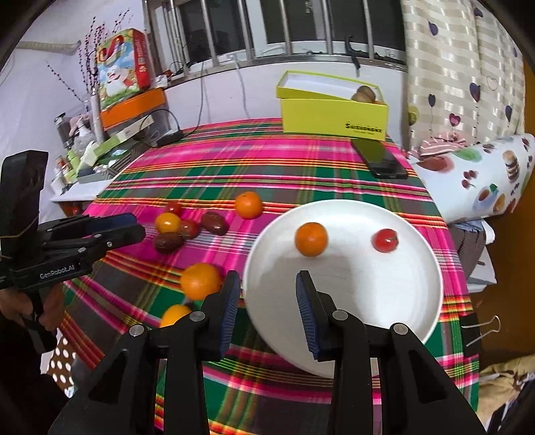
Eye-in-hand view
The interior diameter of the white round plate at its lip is 18.2 centimetres.
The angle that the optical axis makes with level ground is 42 deg.
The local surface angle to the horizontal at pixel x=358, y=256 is 1 deg.
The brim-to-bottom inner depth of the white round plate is 2.3 centimetres.
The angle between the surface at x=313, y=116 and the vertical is 3 deg.
